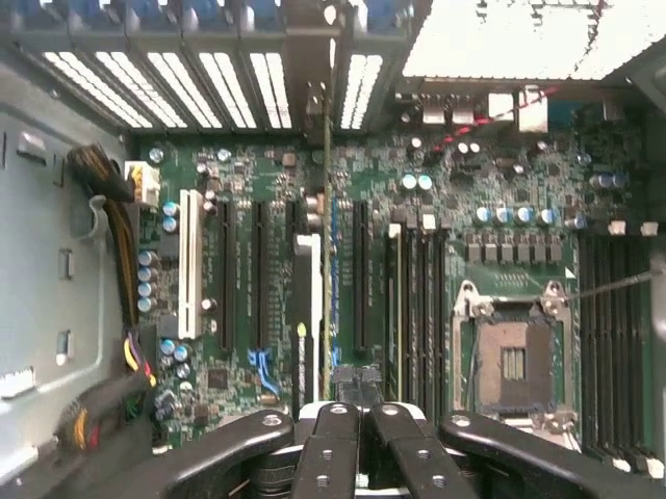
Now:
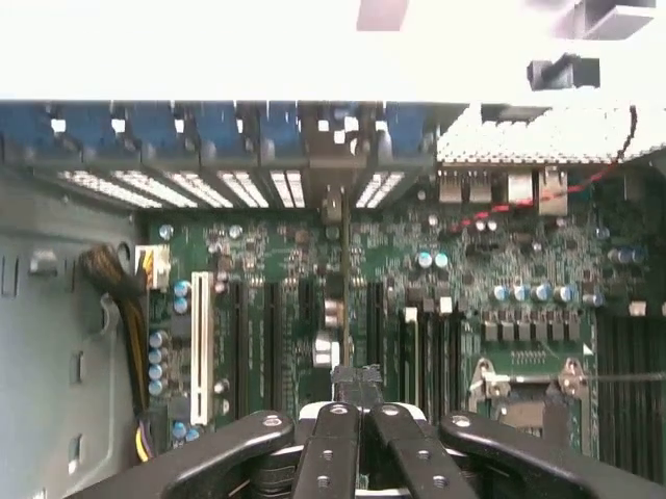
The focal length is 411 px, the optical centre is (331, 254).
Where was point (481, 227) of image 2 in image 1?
[464, 149]
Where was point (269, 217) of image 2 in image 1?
[256, 142]
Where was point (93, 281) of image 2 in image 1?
[82, 181]
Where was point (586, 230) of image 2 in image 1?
[568, 157]
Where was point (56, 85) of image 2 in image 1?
out of view
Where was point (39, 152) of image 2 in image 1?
[25, 19]
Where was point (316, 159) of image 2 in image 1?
[293, 28]
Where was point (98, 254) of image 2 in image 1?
[86, 150]
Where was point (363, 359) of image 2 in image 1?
[349, 279]
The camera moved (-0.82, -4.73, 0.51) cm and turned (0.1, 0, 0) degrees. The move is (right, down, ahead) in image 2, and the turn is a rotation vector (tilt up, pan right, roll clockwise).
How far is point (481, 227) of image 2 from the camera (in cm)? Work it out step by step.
Match in image 1: (464, 149)
Lens distortion: small
Corrected for the turn = (464, 149) rotated by (-0.1, 0, 0) degrees = (464, 150)
Parallax in y = 150 − 227 = -77 px
Pixels from centre = 150 − 254 = -104 px
Depth = (focal length × move down − pixels from centre × move ahead) / parallax = (411 × (-4.73) − (-104) × 0.51) / (-77) = (-1944.03 − (-53.04)) / (-77) = -1890.99 / (-77) = 24.6 cm
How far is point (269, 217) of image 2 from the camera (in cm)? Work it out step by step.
Match in image 1: (256, 142)
Lens distortion: small
Corrected for the turn = (256, 142) rotated by (-0.1, 0, 0) degrees = (256, 143)
Parallax in y = 143 − 217 = -74 px
Pixels from centre = 143 − 254 = -111 px
Depth = (focal length × move down − pixels from centre × move ahead) / parallax = (411 × (-4.73) − (-111) × 0.51) / (-74) = (-1944.03 − (-56.61)) / (-74) = -1887.42 / (-74) = 25.5 cm
